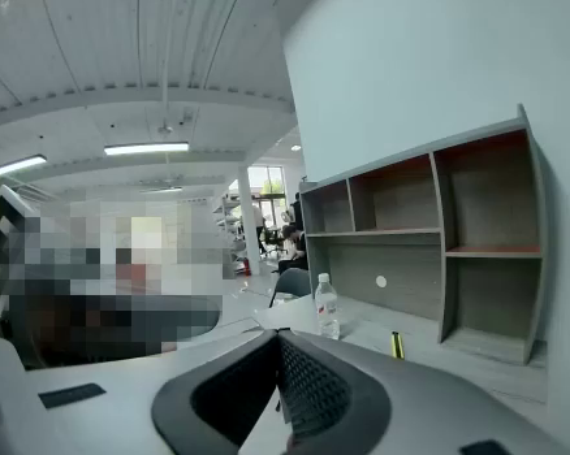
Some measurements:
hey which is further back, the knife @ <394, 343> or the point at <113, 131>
the point at <113, 131>

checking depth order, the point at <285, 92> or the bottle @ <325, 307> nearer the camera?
the bottle @ <325, 307>

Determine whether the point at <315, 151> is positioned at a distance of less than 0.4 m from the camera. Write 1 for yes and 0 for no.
0

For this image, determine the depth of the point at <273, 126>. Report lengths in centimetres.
327.0 cm

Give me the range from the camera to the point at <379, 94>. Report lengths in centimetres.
65.7 cm

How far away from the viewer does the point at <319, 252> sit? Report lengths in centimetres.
100.5 cm

